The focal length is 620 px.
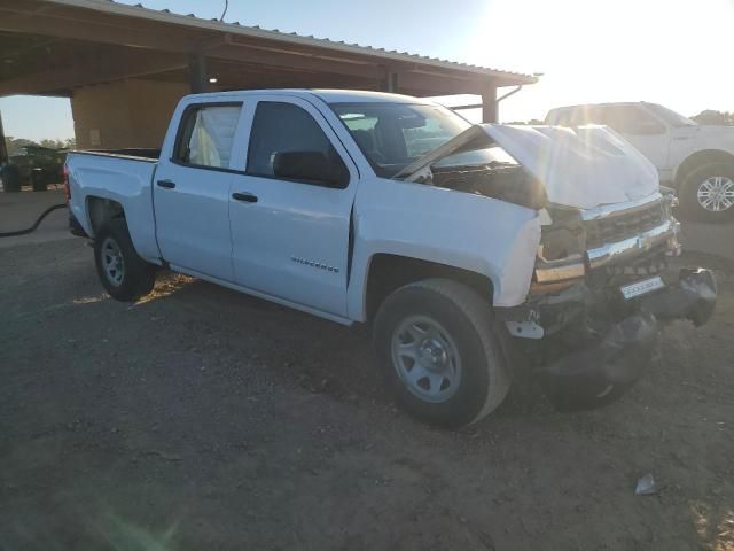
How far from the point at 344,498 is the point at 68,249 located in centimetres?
777

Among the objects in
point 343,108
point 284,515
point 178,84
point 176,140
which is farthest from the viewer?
point 178,84

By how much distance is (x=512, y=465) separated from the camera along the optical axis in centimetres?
314

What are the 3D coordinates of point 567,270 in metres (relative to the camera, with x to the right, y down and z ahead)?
(1.02, -0.03, 3.15)

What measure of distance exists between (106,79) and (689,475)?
636 inches

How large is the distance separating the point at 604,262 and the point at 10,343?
15.0 ft

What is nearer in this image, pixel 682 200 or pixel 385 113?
pixel 385 113

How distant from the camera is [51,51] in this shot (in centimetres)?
1497

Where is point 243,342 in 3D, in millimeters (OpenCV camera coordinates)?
(-981, 534, 4934)

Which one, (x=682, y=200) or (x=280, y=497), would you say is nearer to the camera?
(x=280, y=497)

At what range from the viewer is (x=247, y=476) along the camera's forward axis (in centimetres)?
308

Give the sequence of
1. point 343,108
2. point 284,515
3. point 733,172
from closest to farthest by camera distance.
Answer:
point 284,515, point 343,108, point 733,172

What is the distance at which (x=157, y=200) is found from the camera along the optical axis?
17.4ft

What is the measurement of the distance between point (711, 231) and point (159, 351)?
7.61m

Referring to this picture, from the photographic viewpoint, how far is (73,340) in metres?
5.12

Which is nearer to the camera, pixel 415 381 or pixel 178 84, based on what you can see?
pixel 415 381

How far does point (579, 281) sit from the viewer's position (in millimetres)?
3254

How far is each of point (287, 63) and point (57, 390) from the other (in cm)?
1186

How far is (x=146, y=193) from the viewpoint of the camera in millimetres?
5434

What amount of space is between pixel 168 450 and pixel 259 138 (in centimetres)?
229

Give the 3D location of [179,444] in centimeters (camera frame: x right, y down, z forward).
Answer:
(-103, 93, 340)

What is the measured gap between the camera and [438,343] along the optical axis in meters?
3.43

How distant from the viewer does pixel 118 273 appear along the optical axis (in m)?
6.09
